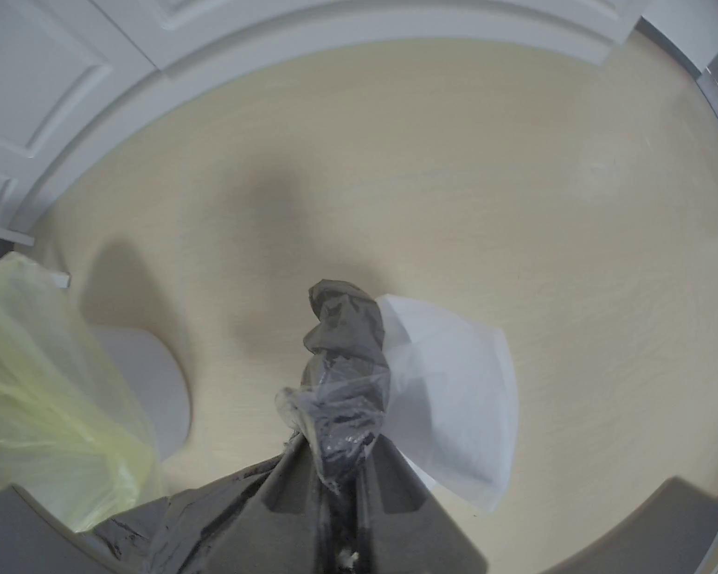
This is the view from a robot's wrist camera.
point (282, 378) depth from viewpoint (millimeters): 231
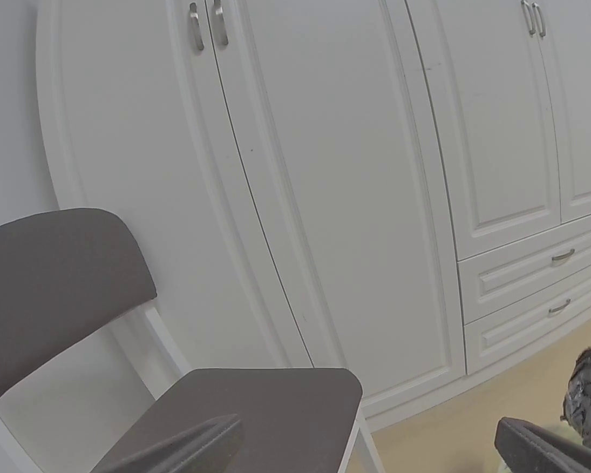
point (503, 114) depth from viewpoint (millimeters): 537
